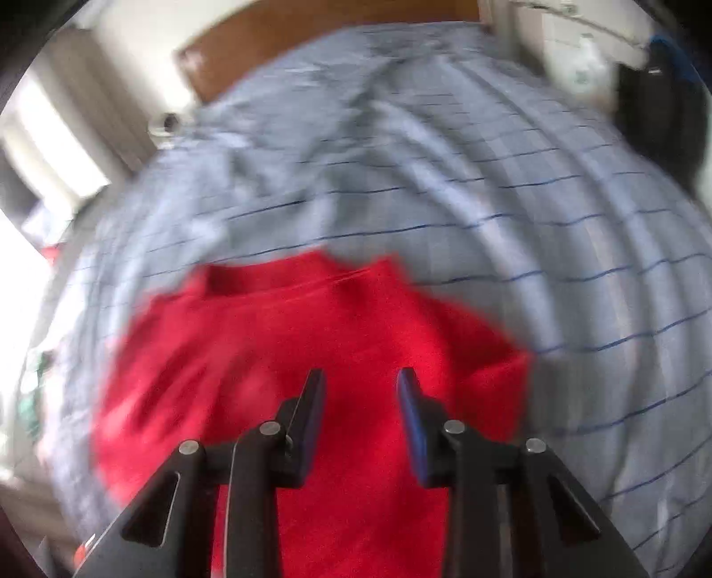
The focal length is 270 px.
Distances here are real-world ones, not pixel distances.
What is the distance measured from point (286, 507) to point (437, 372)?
4.64 inches

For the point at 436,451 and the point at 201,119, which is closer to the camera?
the point at 436,451

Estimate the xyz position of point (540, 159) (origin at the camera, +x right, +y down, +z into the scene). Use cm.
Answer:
(18.7, -15.3, 20.9)

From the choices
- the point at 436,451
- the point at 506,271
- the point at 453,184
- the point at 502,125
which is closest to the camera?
the point at 436,451

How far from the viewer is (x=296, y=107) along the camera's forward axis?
0.542 m

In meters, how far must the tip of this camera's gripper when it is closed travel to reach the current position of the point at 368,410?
0.027

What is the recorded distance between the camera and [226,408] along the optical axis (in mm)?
160

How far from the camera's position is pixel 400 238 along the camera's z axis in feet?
0.697

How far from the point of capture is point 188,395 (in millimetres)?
171

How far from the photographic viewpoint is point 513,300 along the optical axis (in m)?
0.165

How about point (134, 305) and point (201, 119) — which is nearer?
point (134, 305)

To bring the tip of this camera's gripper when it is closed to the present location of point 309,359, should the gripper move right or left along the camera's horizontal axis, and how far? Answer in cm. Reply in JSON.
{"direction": "left", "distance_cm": 3.4}

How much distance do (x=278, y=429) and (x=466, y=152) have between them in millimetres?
303

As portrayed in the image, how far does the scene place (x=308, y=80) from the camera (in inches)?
28.08

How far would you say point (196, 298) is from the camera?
0.763 feet

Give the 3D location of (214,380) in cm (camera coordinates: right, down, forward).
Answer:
(-10.8, 5.5, 17.7)

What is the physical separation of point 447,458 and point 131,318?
395 millimetres

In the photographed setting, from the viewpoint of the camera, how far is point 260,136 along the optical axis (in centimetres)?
47.3

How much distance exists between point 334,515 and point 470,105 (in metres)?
0.513

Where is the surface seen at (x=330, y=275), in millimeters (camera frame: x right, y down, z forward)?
(-22, -22, 196)

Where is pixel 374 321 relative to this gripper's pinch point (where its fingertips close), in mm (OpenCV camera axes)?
(8, -27, 43)

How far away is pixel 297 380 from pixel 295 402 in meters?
0.077

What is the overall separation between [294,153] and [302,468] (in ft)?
1.361

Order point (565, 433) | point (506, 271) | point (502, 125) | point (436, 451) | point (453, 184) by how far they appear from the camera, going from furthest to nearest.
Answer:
point (502, 125)
point (453, 184)
point (506, 271)
point (565, 433)
point (436, 451)

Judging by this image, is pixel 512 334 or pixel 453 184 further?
pixel 453 184

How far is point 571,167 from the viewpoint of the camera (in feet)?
0.622

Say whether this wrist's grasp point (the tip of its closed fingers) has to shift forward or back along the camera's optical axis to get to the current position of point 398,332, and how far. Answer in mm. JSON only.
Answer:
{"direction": "forward", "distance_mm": 35}
